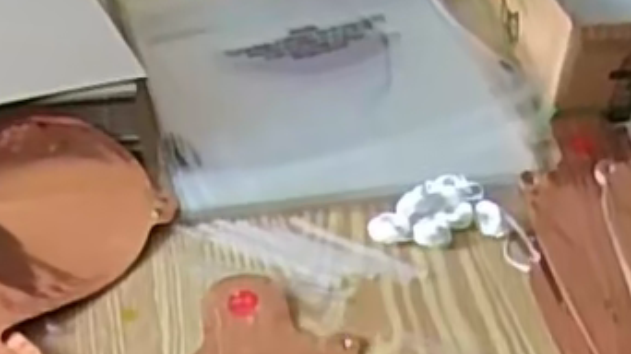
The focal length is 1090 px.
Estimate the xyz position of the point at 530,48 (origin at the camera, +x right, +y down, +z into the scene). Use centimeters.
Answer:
(13.8, -8.2, 69.9)

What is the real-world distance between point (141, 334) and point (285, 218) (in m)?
0.11

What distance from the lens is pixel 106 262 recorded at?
551 millimetres

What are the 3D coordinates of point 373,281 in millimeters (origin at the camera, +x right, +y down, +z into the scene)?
(30, 53, 553)

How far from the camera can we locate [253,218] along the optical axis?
1.928ft

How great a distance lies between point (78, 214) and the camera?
1.913 feet

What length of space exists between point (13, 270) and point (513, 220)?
0.855ft

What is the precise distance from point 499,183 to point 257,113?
0.15m

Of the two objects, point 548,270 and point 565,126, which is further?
point 565,126

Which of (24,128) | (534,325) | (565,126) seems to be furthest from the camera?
(565,126)

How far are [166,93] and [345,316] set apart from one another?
0.683ft

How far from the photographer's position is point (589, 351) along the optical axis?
0.52 meters

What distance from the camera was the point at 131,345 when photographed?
510 millimetres

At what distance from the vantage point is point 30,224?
0.58 meters

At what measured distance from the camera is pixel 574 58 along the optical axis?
2.101ft

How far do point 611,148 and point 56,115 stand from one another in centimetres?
32.0

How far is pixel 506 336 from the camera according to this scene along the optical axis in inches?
20.70

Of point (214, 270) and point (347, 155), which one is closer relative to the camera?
point (214, 270)

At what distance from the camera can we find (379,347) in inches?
20.25

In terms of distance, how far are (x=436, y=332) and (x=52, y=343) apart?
0.18 metres

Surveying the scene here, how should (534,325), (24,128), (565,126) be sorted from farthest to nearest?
(565,126), (24,128), (534,325)

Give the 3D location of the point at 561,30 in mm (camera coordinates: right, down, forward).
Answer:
(147, -87, 647)

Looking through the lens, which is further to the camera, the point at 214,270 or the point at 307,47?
the point at 307,47
